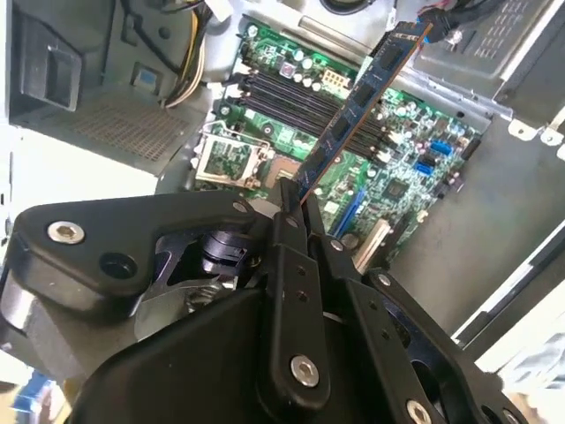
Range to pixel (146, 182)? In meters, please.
0.206 m
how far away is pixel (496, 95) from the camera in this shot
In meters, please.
0.192 m
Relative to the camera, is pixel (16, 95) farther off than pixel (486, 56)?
no
